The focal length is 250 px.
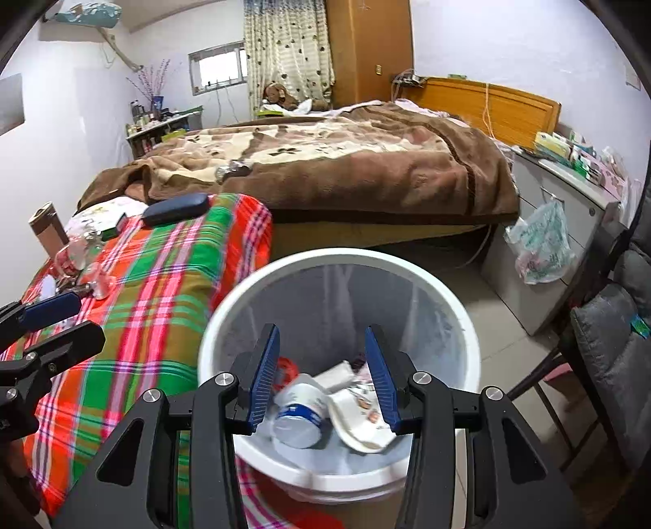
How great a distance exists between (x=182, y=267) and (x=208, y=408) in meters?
0.263

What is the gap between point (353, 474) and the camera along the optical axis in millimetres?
116

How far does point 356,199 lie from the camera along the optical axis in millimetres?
631

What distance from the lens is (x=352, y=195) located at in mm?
625

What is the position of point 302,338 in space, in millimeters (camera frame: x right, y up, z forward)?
(-21, -87, 310)

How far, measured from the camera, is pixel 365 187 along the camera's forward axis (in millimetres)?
622

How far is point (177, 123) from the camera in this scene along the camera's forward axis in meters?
1.801

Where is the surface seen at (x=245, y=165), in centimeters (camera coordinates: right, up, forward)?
(-23.6, 34.1, 73.8)

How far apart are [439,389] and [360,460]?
5.22 inches

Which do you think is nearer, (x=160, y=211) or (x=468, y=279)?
(x=160, y=211)

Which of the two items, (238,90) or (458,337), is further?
(238,90)

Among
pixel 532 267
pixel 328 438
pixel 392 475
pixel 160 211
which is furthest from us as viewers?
pixel 532 267

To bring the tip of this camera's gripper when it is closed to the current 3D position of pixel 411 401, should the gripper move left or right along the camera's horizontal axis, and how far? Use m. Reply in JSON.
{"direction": "right", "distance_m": 0.029}

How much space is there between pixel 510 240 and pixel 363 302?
0.687 m

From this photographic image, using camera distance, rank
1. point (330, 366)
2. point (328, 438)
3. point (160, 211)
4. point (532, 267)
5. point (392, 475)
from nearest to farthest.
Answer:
1. point (392, 475)
2. point (328, 438)
3. point (330, 366)
4. point (160, 211)
5. point (532, 267)

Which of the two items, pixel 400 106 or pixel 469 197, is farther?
pixel 400 106

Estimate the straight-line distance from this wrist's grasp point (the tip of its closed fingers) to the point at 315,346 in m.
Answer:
0.203

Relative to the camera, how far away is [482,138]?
699mm

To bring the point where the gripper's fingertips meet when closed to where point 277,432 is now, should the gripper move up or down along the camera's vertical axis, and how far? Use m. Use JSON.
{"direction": "down", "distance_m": 0.119}

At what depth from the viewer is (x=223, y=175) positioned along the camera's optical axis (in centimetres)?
70.6

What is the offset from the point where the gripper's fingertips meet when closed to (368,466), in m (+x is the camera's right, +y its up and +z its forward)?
(0.033, -0.099, 0.002)

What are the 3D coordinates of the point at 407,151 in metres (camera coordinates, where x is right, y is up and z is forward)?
(0.288, 0.384, 0.709)

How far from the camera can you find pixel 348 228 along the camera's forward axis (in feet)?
2.228

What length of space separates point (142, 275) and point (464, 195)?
2.679 feet

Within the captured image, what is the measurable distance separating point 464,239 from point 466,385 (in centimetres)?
80.0

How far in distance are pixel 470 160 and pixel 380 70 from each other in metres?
1.451

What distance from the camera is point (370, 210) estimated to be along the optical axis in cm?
65.4
